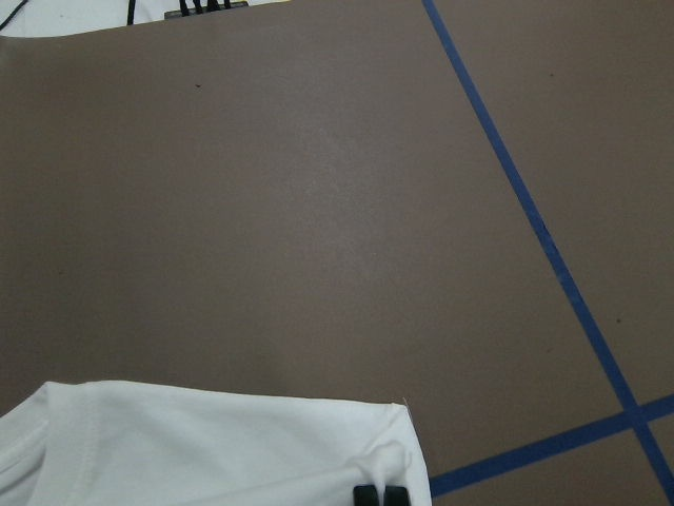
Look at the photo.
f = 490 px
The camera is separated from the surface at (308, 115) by 14.9 in.
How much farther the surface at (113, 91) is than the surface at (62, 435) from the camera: 4.2 in.
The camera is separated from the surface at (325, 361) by 11.8 in.
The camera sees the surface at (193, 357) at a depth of 11.7 in.
